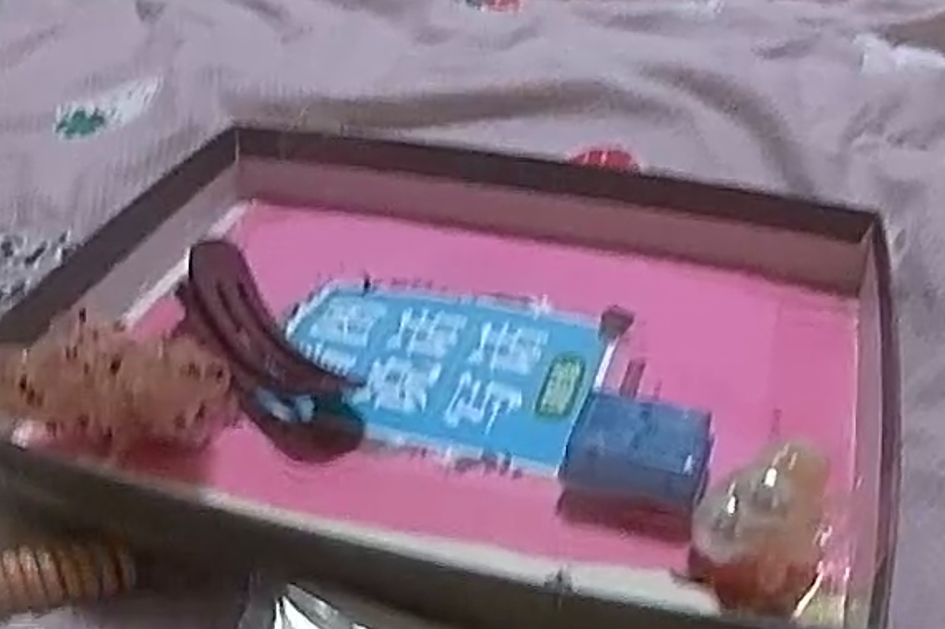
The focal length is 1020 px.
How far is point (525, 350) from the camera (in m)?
0.381
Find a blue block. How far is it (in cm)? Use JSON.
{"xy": [639, 451], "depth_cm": 30.7}
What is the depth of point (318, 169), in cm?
47.2
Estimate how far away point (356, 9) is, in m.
0.668
